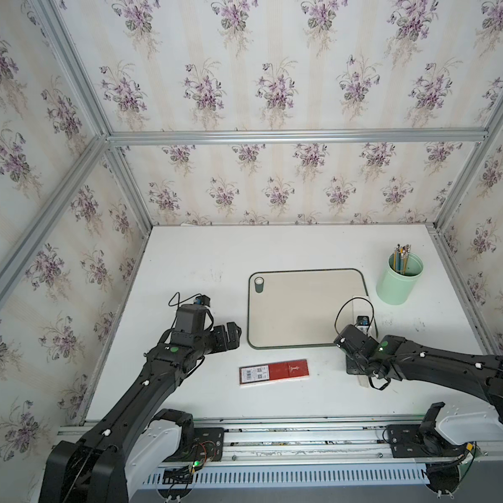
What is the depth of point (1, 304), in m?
0.58
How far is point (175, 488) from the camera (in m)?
0.69
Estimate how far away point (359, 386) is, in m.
0.84
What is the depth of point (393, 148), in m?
1.04
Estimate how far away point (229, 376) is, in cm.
86.1
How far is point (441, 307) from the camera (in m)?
1.00
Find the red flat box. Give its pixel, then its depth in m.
(281, 372), 0.848 m
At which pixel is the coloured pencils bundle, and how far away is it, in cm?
(401, 252), 90.7 cm
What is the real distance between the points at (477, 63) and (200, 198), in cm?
97.0
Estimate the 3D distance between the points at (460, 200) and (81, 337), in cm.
134.1
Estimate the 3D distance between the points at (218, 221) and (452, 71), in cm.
91.9
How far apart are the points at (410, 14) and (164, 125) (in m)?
0.74
